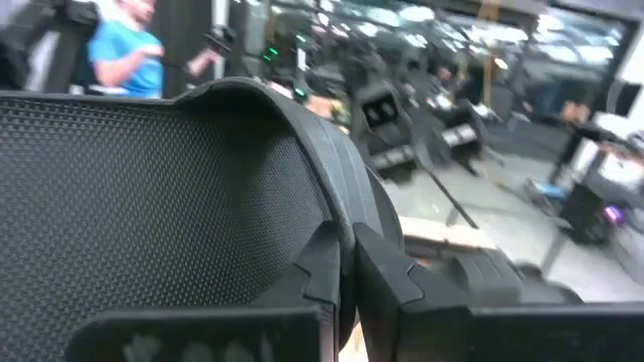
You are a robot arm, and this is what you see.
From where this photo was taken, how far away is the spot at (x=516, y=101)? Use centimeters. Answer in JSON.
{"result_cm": 433.7}

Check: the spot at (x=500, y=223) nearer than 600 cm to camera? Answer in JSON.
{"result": true}

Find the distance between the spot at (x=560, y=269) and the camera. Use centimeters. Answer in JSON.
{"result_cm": 251.6}

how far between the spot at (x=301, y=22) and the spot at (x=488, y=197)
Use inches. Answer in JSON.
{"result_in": 116.5}

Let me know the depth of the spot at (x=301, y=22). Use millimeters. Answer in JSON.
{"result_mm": 3832}

